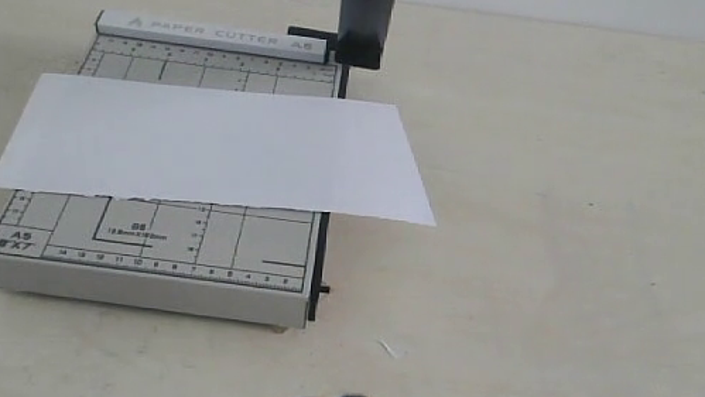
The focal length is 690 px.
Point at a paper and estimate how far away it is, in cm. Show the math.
Location: (91, 136)
Edges: (16, 130), (414, 163)
Size in pixels = √((414 − 16)² + (163 − 130)²) = 399 px
Actual size ≈ 25.0 cm
Distance from the camera = focal length × actual size / size in pixels = 690 × 25.0 / 399 = 43.2 cm
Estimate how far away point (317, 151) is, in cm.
44.2
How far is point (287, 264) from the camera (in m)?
0.383
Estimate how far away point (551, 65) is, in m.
0.583
